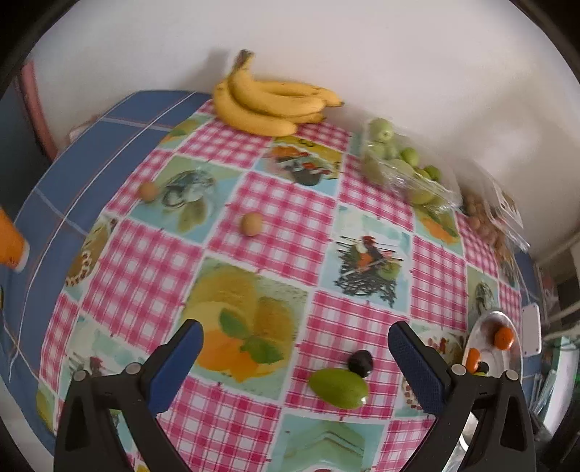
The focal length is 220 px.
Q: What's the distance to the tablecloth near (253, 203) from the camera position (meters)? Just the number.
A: 0.260
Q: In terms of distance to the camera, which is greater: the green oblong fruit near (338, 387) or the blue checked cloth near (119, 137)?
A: blue checked cloth
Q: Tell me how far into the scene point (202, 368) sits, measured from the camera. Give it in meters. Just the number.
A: 0.174
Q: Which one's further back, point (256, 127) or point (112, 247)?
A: point (256, 127)
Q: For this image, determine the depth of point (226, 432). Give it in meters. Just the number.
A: 0.150
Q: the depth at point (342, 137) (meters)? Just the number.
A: 0.368
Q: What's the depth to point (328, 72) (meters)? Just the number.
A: 0.295
